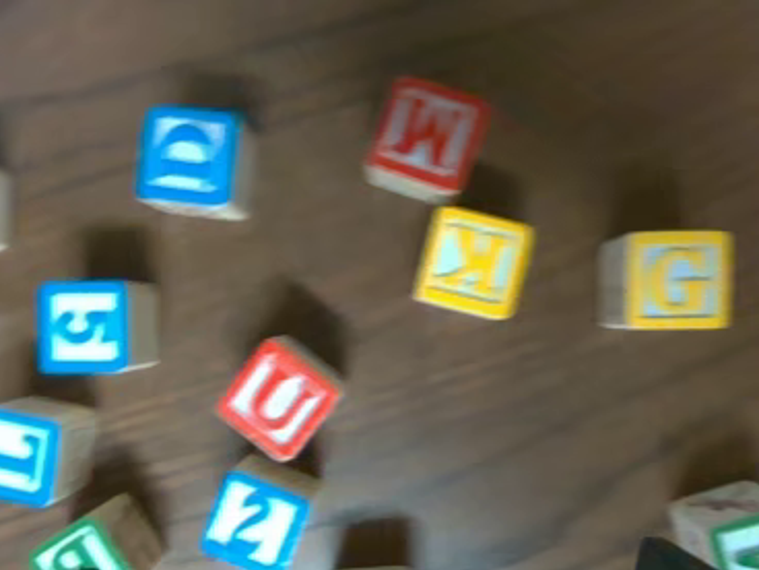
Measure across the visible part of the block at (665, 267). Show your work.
Actual span ≈ 3.0 cm
Opposite edges: (665, 232), (665, 329)
Span in the image = 329 - 232 = 97 px
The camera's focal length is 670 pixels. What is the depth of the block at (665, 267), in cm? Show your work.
Distance = focal length · actual span / span in the image = 670 · 3.0 / 97 = 20.7 cm
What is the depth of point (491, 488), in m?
0.247
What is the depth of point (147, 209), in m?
0.250
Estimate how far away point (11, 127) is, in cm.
25.1
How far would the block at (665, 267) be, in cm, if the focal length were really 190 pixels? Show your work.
Distance = focal length · actual span / span in the image = 190 · 3.0 / 97 = 5.9 cm
